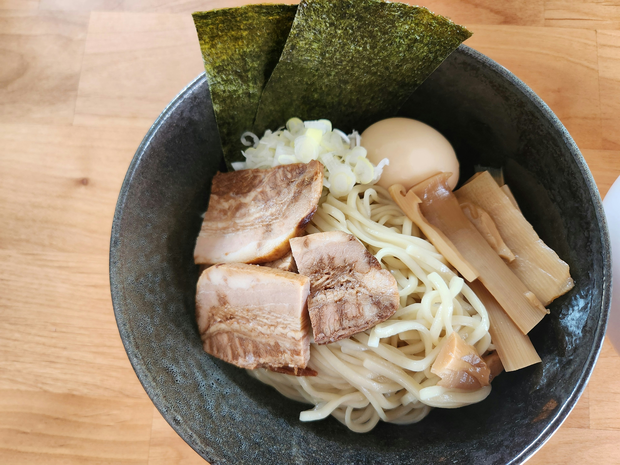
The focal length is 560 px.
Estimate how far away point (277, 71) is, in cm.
24.5
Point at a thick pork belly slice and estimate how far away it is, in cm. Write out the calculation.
Position in the image: (257, 213)
Edges: (194, 254), (322, 171)
Size in the image = sqrt((322 - 194)^2 + (254 - 171)^2) = 153 px
Real size ≈ 6.8 cm
Depth = focal length * real size / size in the image = 560 * 6.8 / 153 = 24.9 cm
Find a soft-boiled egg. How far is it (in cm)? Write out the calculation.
Position in the image: (409, 151)
Edges: (362, 136), (457, 167)
Size in the image = sqrt((457 - 362)^2 + (167 - 136)^2) = 100 px
Real size ≈ 4.6 cm
Depth = focal length * real size / size in the image = 560 * 4.6 / 100 = 25.8 cm
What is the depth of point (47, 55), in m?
0.30
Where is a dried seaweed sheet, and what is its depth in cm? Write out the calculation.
Position in the image: (240, 62)
Edges: (228, 168), (250, 5)
Size in the image = sqrt((250 - 228)^2 + (168 - 5)^2) = 164 px
Real size ≈ 7.0 cm
Depth = focal length * real size / size in the image = 560 * 7.0 / 164 = 23.9 cm
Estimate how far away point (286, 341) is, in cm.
23.3
